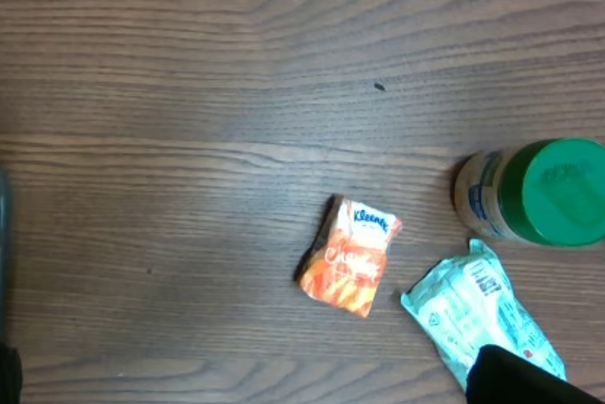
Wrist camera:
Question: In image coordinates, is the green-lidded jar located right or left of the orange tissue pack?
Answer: right

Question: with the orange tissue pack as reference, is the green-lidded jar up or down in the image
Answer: up

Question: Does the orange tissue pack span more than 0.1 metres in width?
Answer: no

